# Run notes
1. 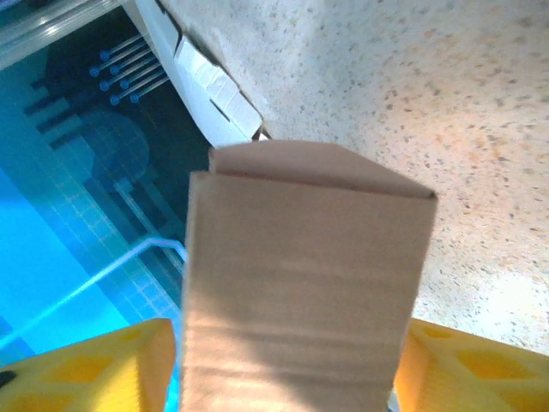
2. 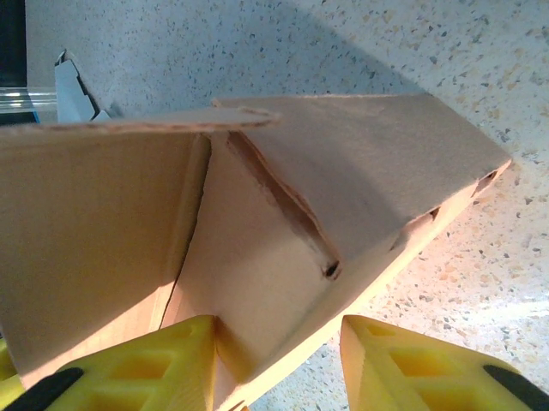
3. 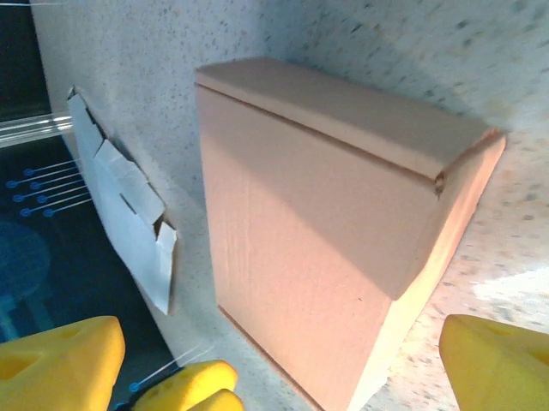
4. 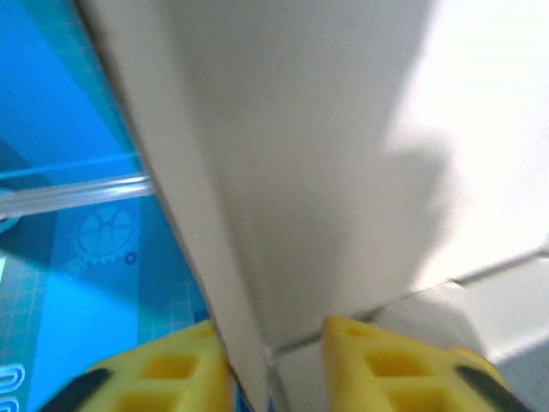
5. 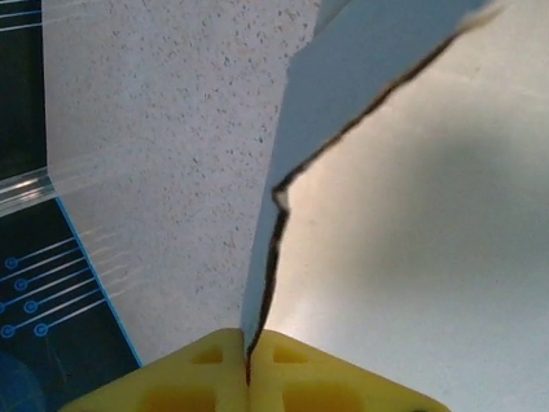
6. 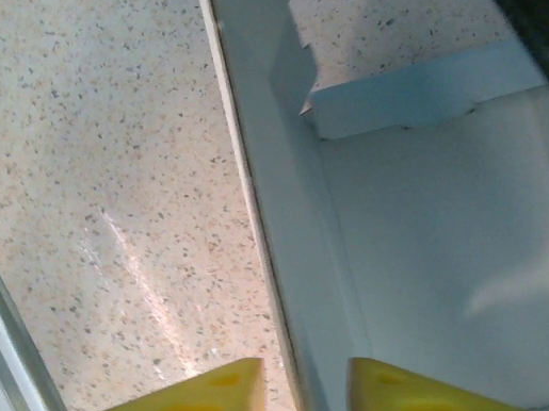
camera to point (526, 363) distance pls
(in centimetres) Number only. 22.2
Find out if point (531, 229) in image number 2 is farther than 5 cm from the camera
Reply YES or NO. YES.
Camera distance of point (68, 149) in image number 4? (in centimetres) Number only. 67.1
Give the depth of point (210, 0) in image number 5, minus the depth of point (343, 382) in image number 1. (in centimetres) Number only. 17.4
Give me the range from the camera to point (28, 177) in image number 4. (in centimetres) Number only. 72.6
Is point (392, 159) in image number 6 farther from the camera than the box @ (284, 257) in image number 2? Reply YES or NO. YES.
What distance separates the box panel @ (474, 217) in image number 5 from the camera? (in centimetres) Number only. 17.3
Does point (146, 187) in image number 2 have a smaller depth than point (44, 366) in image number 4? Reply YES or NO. YES.
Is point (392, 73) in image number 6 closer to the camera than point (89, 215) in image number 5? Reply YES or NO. YES.
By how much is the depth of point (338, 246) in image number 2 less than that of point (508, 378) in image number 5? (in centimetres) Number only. 13.6
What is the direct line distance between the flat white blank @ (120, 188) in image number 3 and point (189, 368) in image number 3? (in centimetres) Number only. 26.5
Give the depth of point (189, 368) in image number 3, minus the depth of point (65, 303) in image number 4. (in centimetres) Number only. -44.7
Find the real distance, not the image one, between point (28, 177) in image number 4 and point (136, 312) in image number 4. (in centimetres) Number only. 38.8
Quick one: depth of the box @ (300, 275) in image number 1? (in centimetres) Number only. 6.5
